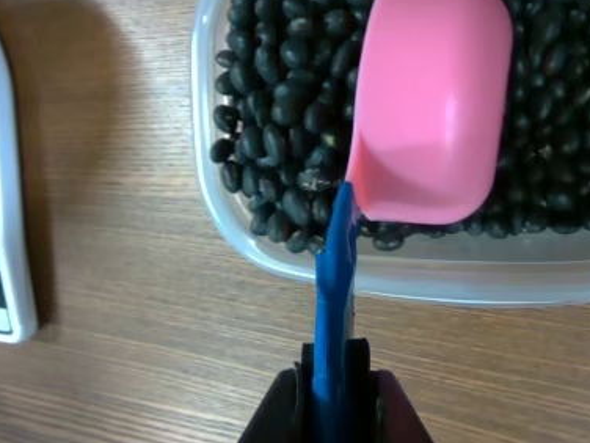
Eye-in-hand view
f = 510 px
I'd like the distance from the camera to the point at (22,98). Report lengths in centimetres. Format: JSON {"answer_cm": 31.4}
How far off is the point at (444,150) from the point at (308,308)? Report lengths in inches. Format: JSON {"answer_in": 5.4}
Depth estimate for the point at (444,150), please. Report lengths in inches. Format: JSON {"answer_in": 5.0}
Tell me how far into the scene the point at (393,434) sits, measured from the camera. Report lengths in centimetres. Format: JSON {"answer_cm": 6.8}
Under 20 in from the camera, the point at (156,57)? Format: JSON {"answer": true}
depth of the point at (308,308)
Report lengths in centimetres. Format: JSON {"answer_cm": 24.8}
